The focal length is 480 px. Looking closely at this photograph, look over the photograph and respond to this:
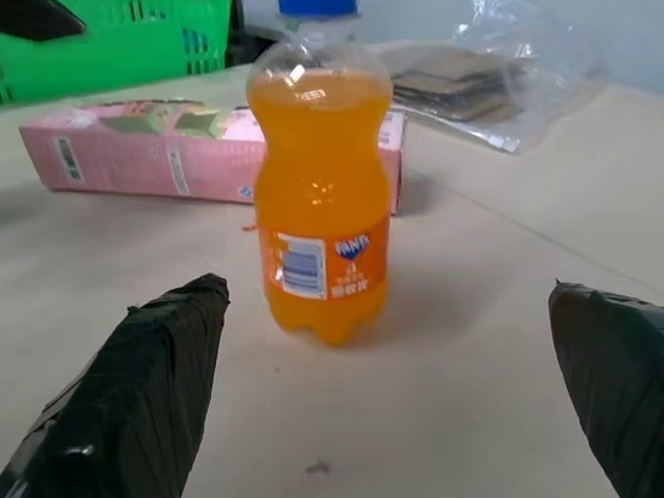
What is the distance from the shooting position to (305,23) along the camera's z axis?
0.181 m

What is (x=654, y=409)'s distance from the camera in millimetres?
66

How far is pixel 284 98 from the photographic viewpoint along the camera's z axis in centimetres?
17.6

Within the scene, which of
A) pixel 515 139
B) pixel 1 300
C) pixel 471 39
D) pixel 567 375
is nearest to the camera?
pixel 567 375

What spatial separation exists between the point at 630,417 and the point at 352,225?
0.444 ft

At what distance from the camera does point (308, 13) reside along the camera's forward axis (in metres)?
0.179

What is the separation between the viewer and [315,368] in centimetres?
21.3

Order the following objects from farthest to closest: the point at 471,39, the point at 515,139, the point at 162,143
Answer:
the point at 471,39 → the point at 515,139 → the point at 162,143

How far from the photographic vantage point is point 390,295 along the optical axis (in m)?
0.255

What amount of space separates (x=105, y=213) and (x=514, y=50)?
19.15 inches

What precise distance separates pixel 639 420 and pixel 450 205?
272mm

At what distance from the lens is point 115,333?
2.79 inches

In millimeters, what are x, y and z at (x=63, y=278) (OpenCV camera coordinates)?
(-149, 17, 265)

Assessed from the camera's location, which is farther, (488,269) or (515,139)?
(515,139)

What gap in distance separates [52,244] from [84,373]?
268 mm

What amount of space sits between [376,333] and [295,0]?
148 mm

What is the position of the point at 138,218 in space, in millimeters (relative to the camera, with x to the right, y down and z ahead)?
(-130, -21, 323)

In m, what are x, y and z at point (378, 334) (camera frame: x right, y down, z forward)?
(0.022, 0.042, 0.231)

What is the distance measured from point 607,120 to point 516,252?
280mm

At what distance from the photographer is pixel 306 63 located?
17.8 cm

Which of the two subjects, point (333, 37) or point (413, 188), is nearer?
point (333, 37)

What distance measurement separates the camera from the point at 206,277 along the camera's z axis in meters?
0.102
